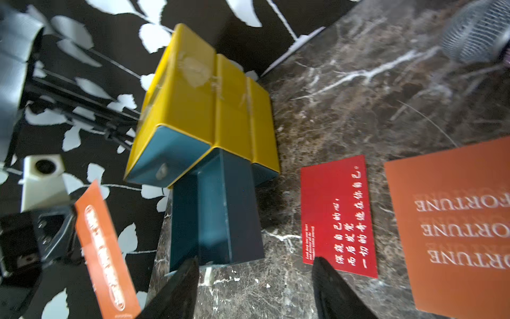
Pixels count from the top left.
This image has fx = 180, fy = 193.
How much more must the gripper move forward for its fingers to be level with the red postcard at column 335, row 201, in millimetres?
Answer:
146 mm.
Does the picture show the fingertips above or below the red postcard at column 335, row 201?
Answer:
Below.
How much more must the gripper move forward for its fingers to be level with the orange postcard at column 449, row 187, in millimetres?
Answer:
89 mm.
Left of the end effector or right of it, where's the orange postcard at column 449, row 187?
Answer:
Right.
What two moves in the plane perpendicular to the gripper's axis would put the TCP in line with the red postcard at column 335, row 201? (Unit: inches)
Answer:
Right by 4.7 in and down by 2.8 in.
